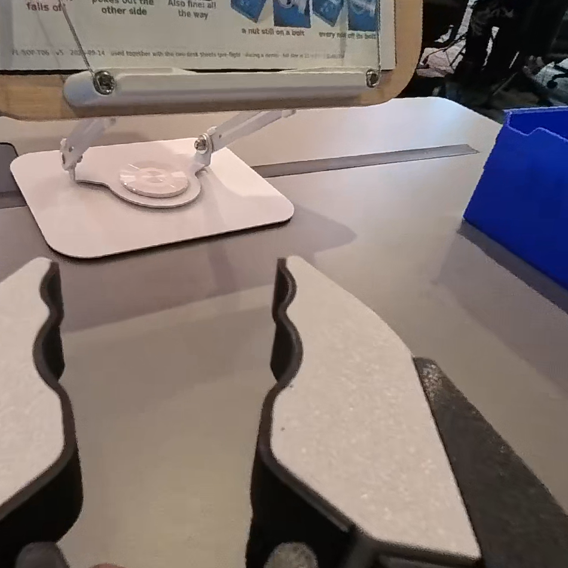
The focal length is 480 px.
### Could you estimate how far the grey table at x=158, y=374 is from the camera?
27.0 centimeters

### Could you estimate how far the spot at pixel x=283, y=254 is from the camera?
40.1 centimeters

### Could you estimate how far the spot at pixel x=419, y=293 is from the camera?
40.7 centimeters

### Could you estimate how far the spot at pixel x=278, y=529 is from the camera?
7.4 centimeters

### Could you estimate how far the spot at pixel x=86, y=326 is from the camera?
28.0 centimeters

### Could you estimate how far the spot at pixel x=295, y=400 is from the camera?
8.3 centimeters

